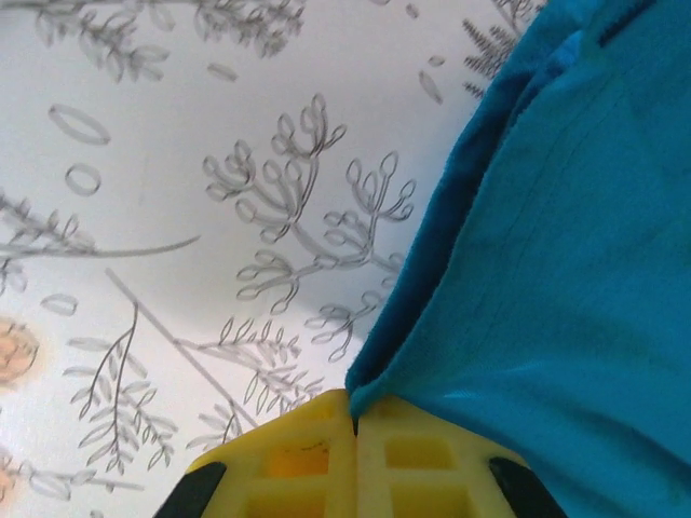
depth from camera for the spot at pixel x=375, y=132 Approx. 0.104 metres
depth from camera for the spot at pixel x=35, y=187 Approx. 0.088 metres
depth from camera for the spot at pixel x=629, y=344 Approx. 0.138 metres
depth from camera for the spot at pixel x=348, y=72 Approx. 0.098 metres
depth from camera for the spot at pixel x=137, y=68 Approx. 0.086 metres
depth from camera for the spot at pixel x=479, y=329 Approx. 0.119 metres
